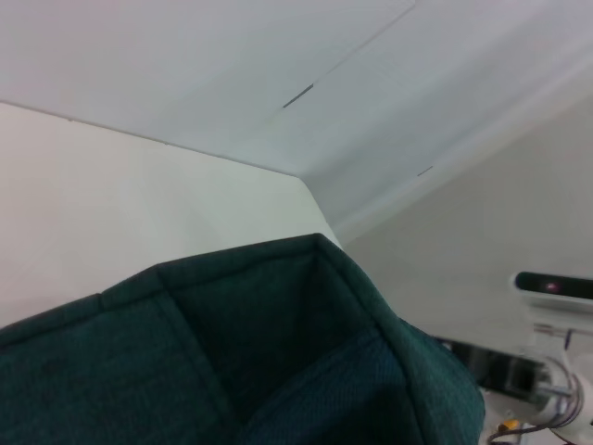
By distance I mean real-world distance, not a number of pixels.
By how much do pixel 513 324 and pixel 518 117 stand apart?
501mm

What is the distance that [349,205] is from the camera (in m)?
1.14

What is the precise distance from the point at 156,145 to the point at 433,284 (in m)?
1.01

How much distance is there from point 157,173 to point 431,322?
1046 mm

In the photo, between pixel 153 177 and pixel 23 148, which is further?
pixel 153 177

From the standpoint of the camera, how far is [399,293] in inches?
55.69

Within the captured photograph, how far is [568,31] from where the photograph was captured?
863 mm

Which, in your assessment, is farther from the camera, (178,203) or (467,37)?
(467,37)

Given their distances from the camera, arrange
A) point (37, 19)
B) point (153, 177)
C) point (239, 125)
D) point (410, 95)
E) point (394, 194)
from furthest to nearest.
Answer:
point (394, 194) > point (410, 95) > point (239, 125) > point (153, 177) > point (37, 19)

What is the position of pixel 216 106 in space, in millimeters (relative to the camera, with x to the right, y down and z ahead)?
(-71, -113, 538)

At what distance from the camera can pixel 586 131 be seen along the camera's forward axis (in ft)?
4.38

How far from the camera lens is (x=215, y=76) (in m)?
0.49

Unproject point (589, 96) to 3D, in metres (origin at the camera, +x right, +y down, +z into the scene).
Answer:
(0.704, -0.301, 1.342)

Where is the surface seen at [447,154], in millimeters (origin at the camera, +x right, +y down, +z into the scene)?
(323, -144, 1162)

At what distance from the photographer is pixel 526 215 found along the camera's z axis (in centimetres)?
135.3

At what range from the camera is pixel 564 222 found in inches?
52.81

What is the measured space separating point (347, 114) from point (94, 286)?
0.45 meters

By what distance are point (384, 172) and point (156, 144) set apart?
603mm

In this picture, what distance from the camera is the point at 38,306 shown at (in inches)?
12.37

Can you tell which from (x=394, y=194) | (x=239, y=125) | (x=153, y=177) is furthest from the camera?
(x=394, y=194)

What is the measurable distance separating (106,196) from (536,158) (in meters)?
1.18

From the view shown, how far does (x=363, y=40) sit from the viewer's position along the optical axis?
1.863 feet

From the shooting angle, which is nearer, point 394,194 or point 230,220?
point 230,220
